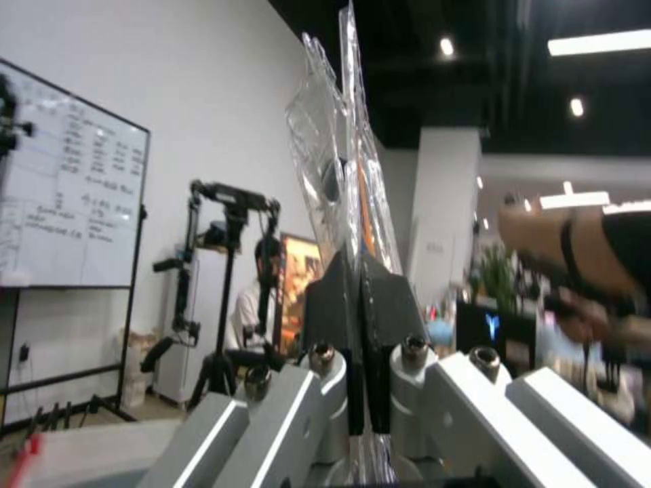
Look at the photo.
> depth from camera for point 94,206
Roughly is fine. Answer in a sentence.
The depth of point 94,206 is 7 feet.
> Depth estimate for point 215,30, please. Roughly is fine. Answer in a sentence.
Seen from the camera, point 215,30 lies at a depth of 9 feet.
> Under 3.6 feet from the camera, point 150,230?
no
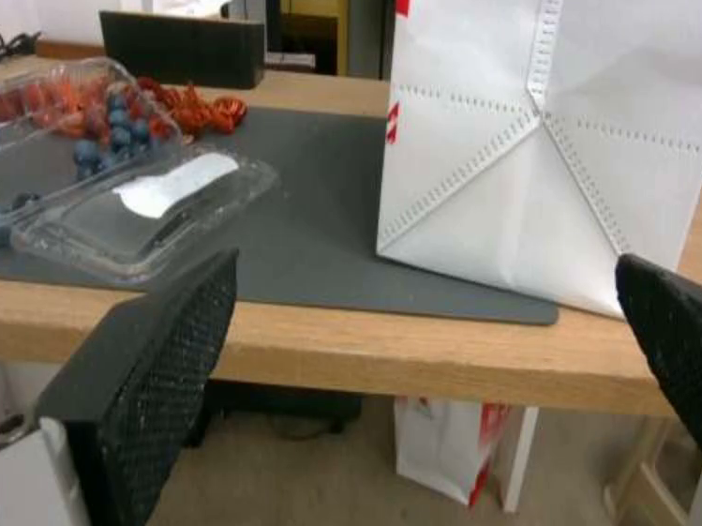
> depth from camera for point 449,117
Roughly is fine. Answer in a sentence.
The depth of point 449,117 is 1 foot.
> Depth estimate for point 454,381, please. Roughly is fine. Answer in a sentence.
Seen from the camera, point 454,381 lies at a depth of 1 foot.
> Under 2 feet from the camera, point 521,447?
no
